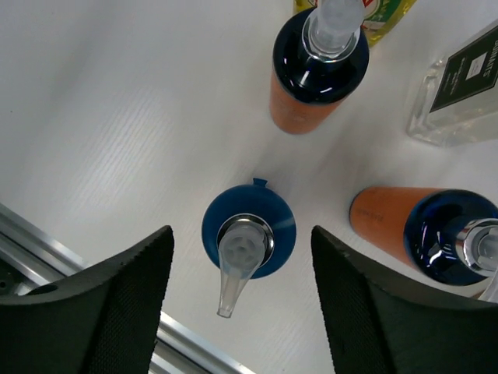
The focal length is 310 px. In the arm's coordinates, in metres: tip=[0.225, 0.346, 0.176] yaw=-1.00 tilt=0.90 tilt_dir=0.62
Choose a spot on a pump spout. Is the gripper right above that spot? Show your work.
Pump spout: at (231, 292)
Spot straight below the gripper: (241, 230)
Offset right in the image ≈ -0.003 m
Offset up in the image ≈ -0.024 m
Image right, in the arm's axes = (cos(yaw), sin(yaw)) = (cos(-1.00), sin(-1.00)) = (0.540, -0.841)
Image up, in the arm's axes = (-sin(yaw), cos(yaw)) = (0.841, 0.540)
Move = offset right * image right + offset up * image up = -0.003 * (0.540, -0.841) + (-0.024) * (0.841, 0.540) = (-0.022, -0.010) m
New position = tip + move = (0.225, 0.346) + (-0.022, -0.010) = (0.203, 0.336) m
Length of the move = sqrt((-0.022)^2 + (-0.010)^2) = 0.024 m
Lined up (within 0.02 m)? 0.024 >= 0.02, so no
